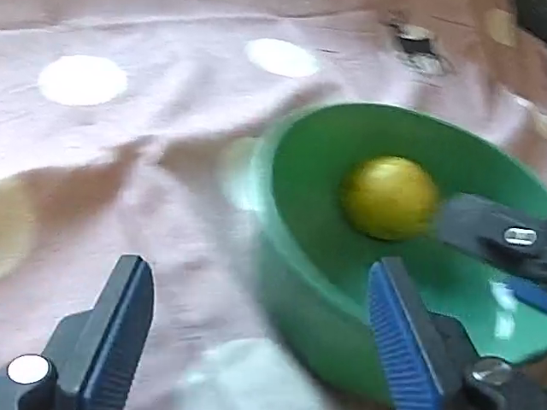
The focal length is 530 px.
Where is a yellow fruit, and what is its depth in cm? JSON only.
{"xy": [391, 197], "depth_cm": 31.6}
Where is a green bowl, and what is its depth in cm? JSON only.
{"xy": [458, 282], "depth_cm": 32.2}
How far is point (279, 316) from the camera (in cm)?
24.3
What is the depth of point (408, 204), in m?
0.315
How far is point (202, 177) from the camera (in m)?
0.331
